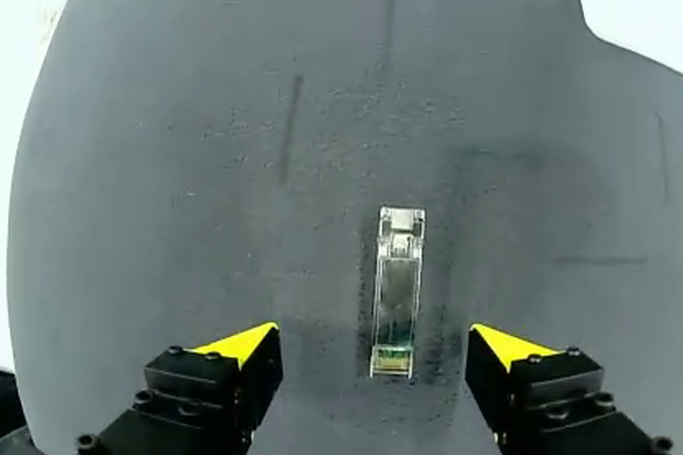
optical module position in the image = (396, 295)
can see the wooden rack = No.
